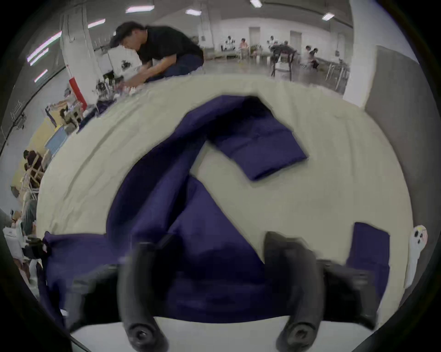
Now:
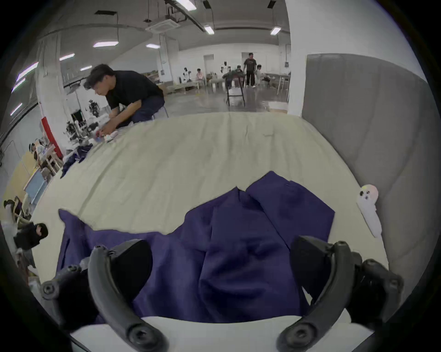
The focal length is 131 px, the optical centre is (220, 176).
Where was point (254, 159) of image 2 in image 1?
[330, 146]
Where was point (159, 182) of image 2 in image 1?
hidden
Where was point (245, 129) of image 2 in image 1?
[309, 101]
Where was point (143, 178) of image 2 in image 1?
[156, 139]
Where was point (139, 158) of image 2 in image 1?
[159, 113]
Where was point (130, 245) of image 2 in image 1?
on the gripper
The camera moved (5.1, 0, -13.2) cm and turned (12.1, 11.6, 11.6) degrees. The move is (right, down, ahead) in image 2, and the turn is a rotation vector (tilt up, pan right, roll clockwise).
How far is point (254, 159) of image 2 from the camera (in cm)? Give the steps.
Match in image 1: (330, 146)
Lens distortion: too large to triangulate
Estimated depth ≈ 34.6 cm
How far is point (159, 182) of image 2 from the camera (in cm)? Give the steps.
Match in image 1: hidden, so can't triangulate
Estimated depth ≈ 31.1 cm
